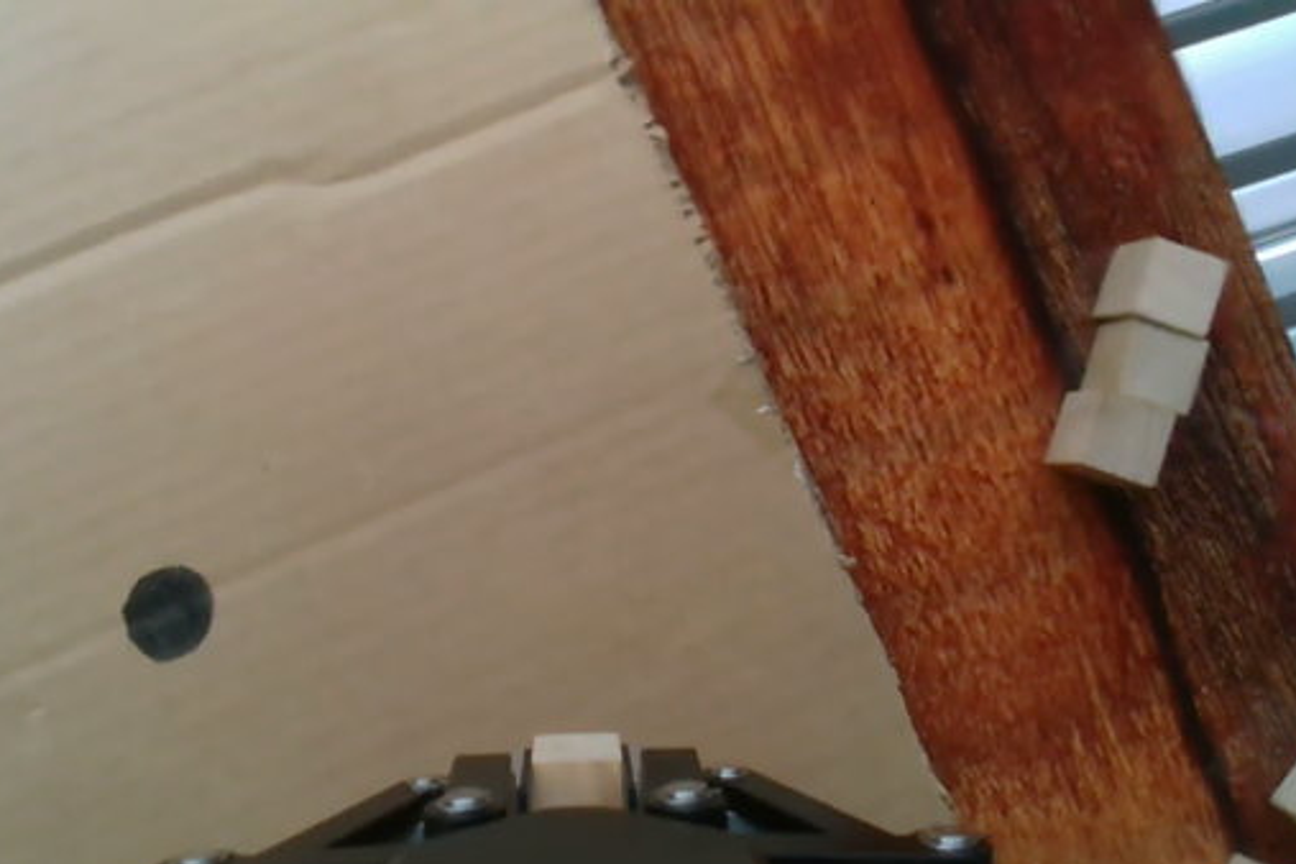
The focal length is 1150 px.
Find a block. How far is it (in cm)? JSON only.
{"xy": [1164, 279], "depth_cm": 28.2}
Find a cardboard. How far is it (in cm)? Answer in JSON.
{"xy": [249, 310], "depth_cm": 27.9}
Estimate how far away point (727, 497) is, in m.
0.29
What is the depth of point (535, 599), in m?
0.28
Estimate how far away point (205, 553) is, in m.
0.28
